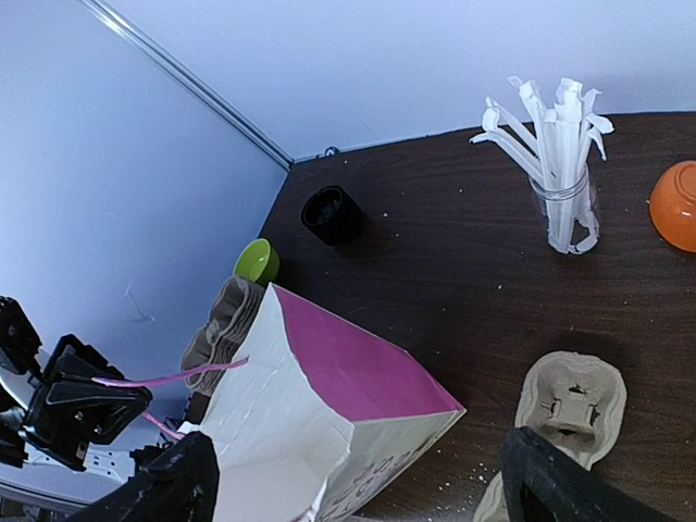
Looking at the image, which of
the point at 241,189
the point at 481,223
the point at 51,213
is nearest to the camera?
the point at 481,223

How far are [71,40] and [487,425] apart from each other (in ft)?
3.285

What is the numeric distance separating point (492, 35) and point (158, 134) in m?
0.691

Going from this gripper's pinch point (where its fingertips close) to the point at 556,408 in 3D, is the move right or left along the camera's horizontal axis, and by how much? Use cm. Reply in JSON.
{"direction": "right", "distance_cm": 21.1}

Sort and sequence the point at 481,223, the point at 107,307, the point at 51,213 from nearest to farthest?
the point at 481,223 → the point at 51,213 → the point at 107,307

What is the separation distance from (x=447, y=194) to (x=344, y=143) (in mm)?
333

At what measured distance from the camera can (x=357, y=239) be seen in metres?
0.639

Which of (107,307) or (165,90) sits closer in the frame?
(107,307)

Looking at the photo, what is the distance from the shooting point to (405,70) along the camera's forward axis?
55.1cm

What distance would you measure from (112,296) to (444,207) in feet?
2.201

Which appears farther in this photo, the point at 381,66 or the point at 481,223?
the point at 381,66

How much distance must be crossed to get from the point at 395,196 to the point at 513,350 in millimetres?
342

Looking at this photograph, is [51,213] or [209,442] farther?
[51,213]

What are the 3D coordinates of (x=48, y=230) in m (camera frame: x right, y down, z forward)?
(-0.594, -0.055, 0.548)

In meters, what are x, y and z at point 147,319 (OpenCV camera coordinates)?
(-0.451, 0.134, 0.718)

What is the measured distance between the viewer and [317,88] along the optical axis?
0.667 m

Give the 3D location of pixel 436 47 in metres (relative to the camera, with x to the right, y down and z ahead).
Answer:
(0.125, -0.317, 0.484)

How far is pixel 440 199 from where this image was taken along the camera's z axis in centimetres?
56.6

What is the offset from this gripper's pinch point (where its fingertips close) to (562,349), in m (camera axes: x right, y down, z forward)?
(0.229, 0.046, 0.261)

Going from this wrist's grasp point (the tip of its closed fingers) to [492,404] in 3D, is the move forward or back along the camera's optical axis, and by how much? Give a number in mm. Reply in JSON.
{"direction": "forward", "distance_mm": 282}

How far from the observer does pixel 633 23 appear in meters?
0.300

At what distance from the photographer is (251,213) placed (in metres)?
0.913

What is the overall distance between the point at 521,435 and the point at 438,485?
0.355 metres

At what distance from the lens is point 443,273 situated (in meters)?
0.499

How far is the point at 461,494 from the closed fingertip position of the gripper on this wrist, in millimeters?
344

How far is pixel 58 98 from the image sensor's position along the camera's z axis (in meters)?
0.532

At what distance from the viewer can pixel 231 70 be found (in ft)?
2.272
